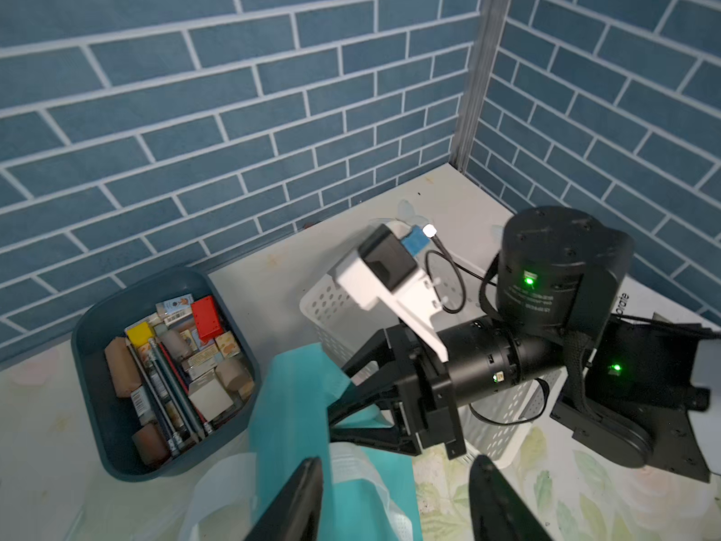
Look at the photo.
Does the white perforated basket at pixel column 328, row 297 lie closer than 0.2 m to the tips of the claw?
a: No b: Yes
-> a: No
